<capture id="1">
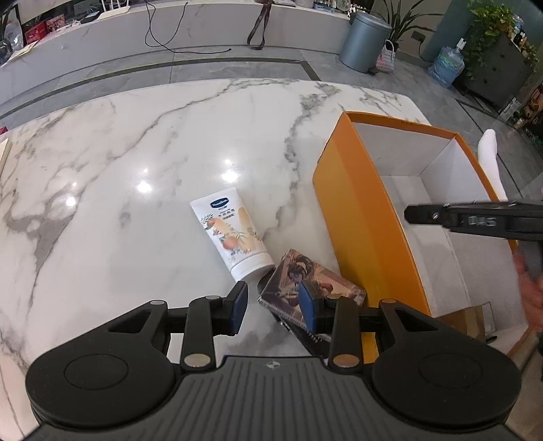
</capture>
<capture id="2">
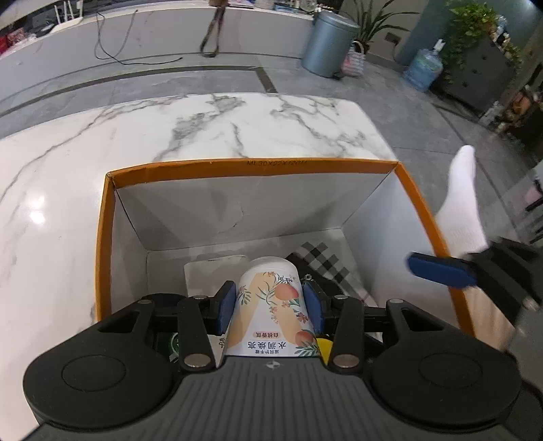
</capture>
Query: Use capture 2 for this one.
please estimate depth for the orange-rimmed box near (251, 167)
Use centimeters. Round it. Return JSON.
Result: {"estimate_cm": 15}
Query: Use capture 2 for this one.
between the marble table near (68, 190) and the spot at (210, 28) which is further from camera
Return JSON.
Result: {"estimate": "spot at (210, 28)"}
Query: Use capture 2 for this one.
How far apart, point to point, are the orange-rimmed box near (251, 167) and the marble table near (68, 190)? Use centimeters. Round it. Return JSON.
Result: {"estimate_cm": 24}
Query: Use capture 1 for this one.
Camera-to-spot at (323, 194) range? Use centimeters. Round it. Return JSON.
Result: {"estimate_cm": 30}
